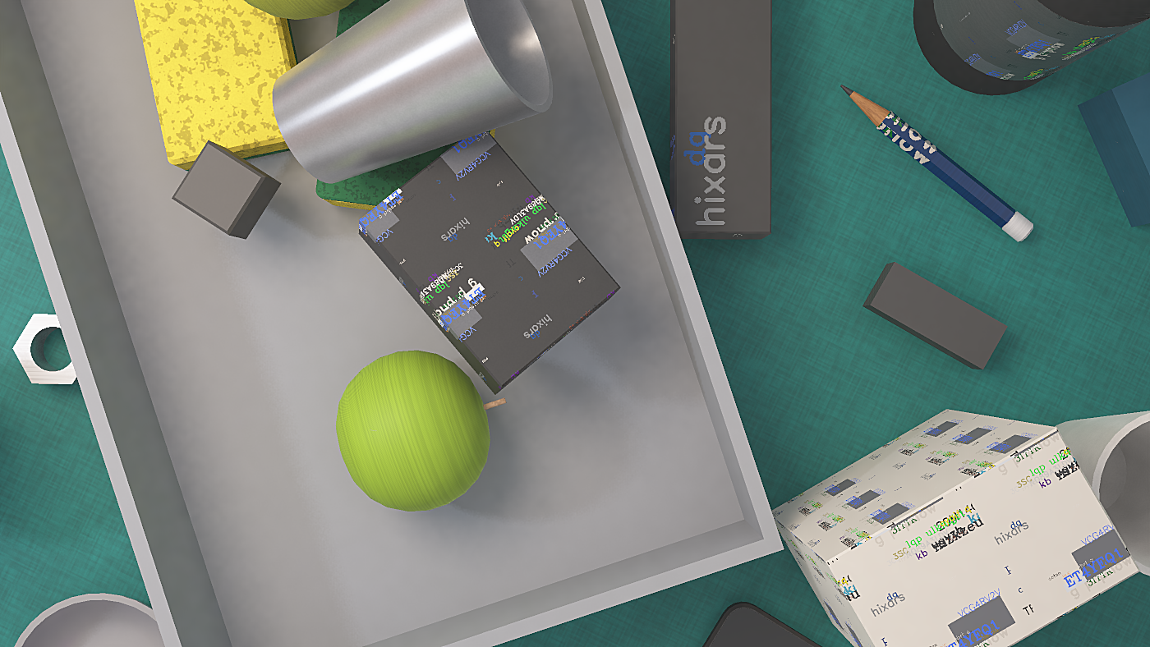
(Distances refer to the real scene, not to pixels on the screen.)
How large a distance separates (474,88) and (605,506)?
0.719 feet

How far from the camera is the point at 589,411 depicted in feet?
2.29

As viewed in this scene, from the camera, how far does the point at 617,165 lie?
70.1cm

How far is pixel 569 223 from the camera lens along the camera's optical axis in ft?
2.30

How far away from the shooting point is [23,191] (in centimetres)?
62.9

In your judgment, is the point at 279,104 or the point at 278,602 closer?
the point at 279,104

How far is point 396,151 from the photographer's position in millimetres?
615

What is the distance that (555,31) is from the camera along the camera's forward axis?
2.304ft

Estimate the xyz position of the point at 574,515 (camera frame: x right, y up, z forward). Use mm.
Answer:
(0, -90, 699)

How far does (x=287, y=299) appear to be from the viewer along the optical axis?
70.0 centimetres

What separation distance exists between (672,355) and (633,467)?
5.6 cm

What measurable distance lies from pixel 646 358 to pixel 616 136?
105 mm

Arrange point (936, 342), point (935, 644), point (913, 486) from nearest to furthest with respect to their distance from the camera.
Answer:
point (935, 644), point (913, 486), point (936, 342)

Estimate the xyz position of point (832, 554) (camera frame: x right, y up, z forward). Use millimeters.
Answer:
(94, -85, 545)

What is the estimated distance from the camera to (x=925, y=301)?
685mm

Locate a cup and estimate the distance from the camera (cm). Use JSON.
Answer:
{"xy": [411, 84], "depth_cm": 58.8}

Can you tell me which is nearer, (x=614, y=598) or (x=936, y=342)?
(x=614, y=598)

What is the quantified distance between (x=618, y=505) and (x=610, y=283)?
0.12 metres
